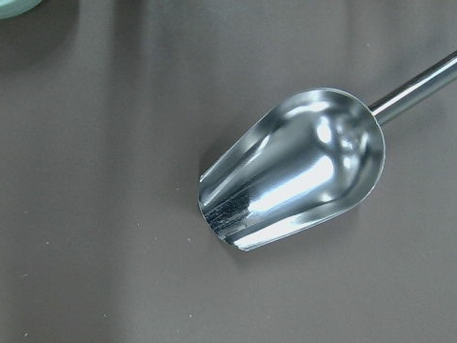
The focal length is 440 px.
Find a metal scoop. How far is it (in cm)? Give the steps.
Location: (309, 161)
Opposite edges: (321, 88), (372, 189)
Apparent span = √((372 - 321)² + (189 - 88)²) = 113 px
Actual span ≈ 8.5 cm
Depth = focal length × actual span / apparent span = 440 × 8.5 / 113 = 33.1 cm
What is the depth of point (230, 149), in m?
0.340
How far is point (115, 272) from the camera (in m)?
0.358
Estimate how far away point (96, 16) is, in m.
0.361
